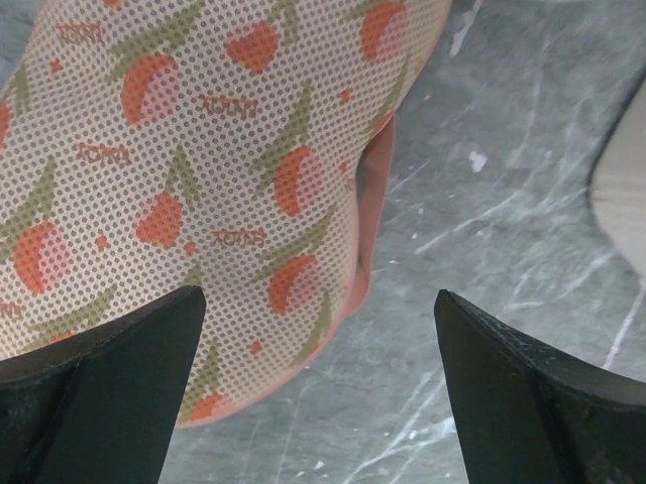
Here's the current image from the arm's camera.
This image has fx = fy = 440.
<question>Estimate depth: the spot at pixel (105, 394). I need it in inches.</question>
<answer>3.5</answer>
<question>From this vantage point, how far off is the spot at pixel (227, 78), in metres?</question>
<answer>0.170</answer>
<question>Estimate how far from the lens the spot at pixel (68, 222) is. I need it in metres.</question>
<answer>0.182</answer>
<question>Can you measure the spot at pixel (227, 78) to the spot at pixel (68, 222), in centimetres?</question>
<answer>8.9</answer>
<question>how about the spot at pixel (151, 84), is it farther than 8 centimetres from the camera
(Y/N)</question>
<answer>Y.</answer>
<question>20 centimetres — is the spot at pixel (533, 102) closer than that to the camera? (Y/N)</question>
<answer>N.</answer>
